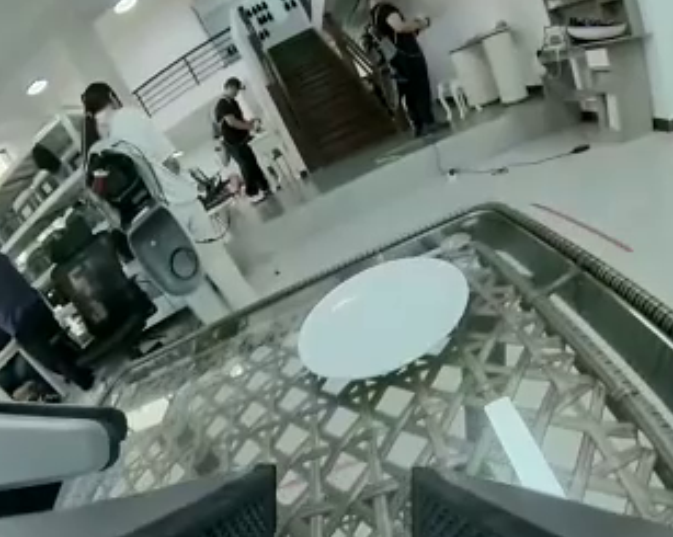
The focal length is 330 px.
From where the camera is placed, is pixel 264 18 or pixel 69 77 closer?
pixel 69 77

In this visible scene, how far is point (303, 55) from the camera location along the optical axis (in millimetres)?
6626

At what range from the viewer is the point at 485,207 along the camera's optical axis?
38.4 centimetres

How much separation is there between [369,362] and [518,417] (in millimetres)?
119

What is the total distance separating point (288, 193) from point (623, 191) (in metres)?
3.12

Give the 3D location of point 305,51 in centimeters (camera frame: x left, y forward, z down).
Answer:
(68.7, 674.9, -483.7)

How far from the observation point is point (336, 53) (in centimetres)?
608.7

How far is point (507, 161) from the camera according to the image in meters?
2.42

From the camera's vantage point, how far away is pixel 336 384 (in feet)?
0.86

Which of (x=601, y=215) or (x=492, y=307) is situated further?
(x=601, y=215)

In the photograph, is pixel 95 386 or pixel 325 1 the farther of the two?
pixel 325 1

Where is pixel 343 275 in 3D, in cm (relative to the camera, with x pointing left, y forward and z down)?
(-0.8, 40.9, 0.8)

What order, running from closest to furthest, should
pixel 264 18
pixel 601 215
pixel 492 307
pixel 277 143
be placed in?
pixel 492 307, pixel 601 215, pixel 277 143, pixel 264 18

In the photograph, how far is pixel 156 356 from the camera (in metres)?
0.46

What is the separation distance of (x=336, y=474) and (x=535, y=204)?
1.93 metres

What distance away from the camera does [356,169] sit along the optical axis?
315.7 centimetres

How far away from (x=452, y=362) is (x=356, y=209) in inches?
107.53

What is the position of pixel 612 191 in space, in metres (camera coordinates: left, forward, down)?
(-1.465, 1.450, -0.446)

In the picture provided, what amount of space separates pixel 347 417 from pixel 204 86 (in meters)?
8.55

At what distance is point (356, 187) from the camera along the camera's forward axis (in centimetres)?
283.2

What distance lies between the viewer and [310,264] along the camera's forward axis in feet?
7.93

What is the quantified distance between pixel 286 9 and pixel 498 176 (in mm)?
9053

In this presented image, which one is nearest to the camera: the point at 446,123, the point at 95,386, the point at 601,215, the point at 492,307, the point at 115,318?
the point at 492,307
